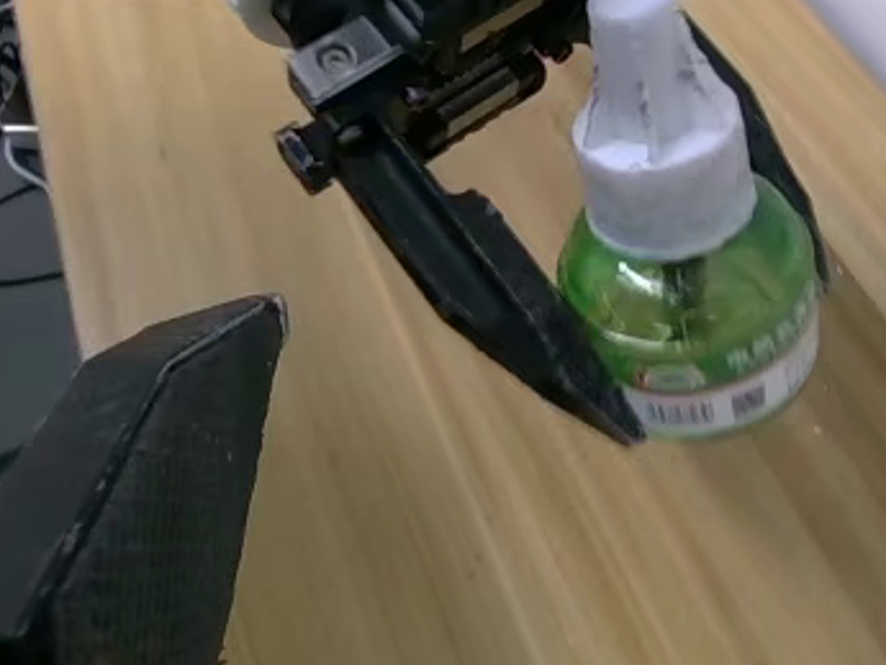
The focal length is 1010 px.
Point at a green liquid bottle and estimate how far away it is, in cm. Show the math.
Pixel: (686, 263)
Opposite edges: (592, 92), (769, 414)
Apparent size = sqrt((769 - 592)^2 + (414 - 92)^2) = 367 px
Actual size: about 6.3 cm
Distance from the camera = focal length * actual size / apparent size = 1010 * 6.3 / 367 = 17.3 cm
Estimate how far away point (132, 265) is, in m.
0.337
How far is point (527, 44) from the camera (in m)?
0.191
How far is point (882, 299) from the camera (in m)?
0.305
